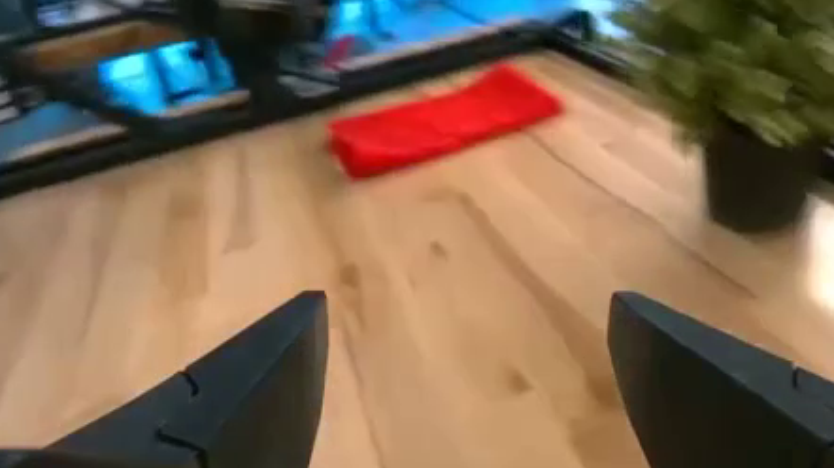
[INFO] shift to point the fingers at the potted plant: 16.8 centimeters right and 4.3 centimeters up
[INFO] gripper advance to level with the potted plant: 20.5 centimeters
